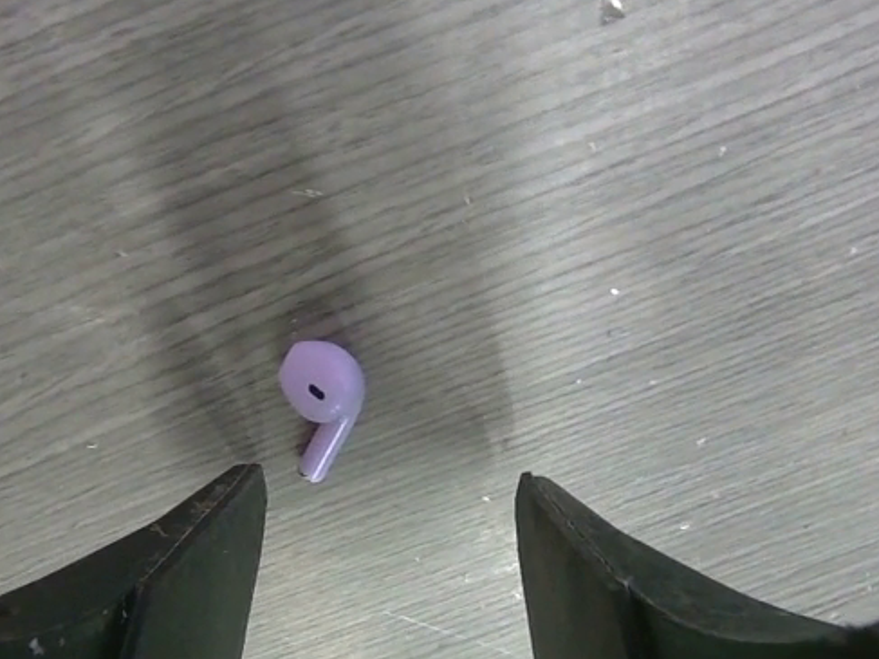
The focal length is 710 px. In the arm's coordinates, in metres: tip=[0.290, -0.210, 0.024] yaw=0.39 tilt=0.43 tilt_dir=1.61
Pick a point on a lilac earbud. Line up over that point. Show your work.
Lilac earbud: pixel (322, 380)
Where the gripper would land: (380, 457)
Gap right in the picture ~ -0.013 m
Gap up in the picture ~ 0.025 m
Picture right, in the arm's axes = (cos(yaw), sin(yaw)) = (cos(0.39), sin(0.39)) = (0.925, 0.380)
Picture up, in the arm's axes = (-sin(yaw), cos(yaw)) = (-0.380, 0.925)
Move = gap right * picture right + gap up * picture up = -0.013 * (0.925, 0.380) + 0.025 * (-0.380, 0.925) = (-0.022, 0.018) m
Goal = tip + move = (0.290, -0.210) + (-0.022, 0.018) = (0.268, -0.192) m
Length of the move = sqrt((-0.022)**2 + 0.018**2) = 0.028 m
Lined up before the move (within 0.02 m)? 0.028 >= 0.02, so no
